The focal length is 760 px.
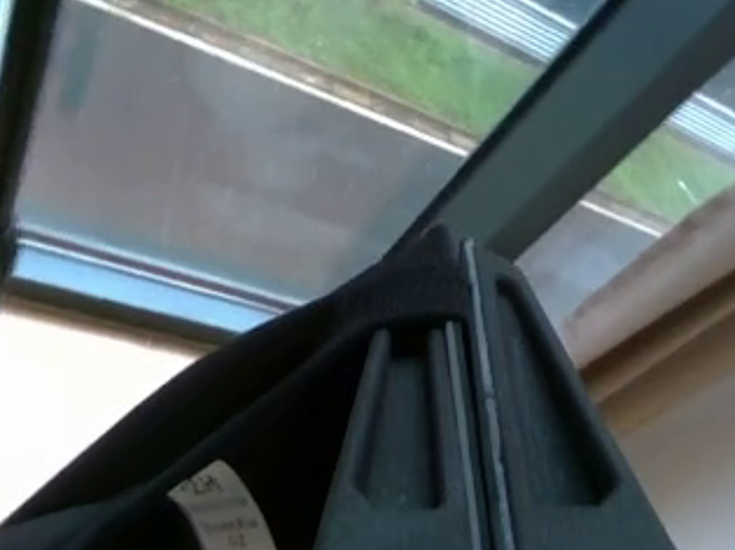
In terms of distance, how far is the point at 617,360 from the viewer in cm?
115.4

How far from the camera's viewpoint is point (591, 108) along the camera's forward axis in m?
0.959

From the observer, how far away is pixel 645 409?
115.1 cm

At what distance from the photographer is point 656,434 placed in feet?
3.889

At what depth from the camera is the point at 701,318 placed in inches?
40.45

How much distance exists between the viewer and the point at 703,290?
103.0 cm
